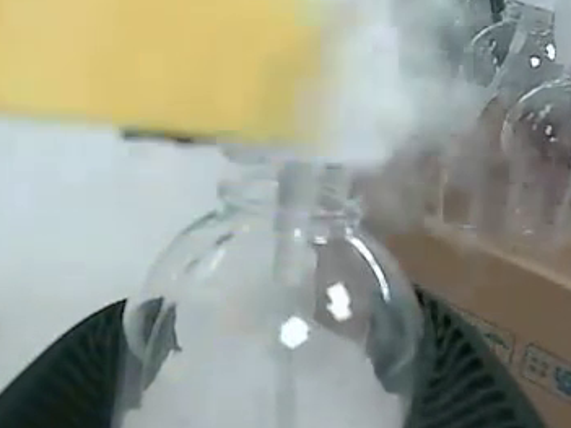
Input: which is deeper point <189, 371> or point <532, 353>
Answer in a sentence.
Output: Point <532, 353> lies farther out.
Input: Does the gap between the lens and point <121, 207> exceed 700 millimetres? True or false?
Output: false
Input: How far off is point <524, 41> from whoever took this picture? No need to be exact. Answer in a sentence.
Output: Its depth is about 239 millimetres.
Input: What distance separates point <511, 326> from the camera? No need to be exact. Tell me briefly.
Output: Around 206 millimetres.
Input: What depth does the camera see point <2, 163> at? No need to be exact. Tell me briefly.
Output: Roughly 356 millimetres.
